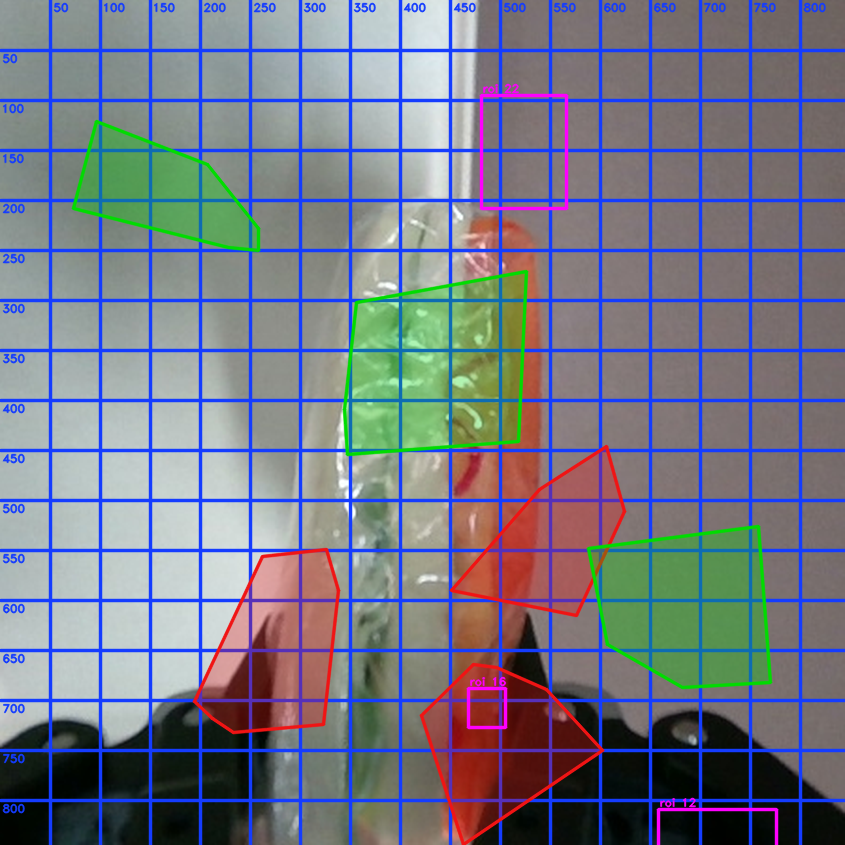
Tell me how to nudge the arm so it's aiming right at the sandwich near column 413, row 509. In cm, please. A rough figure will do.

The offset is 0 centimeters to the right and 4 centimeters up.

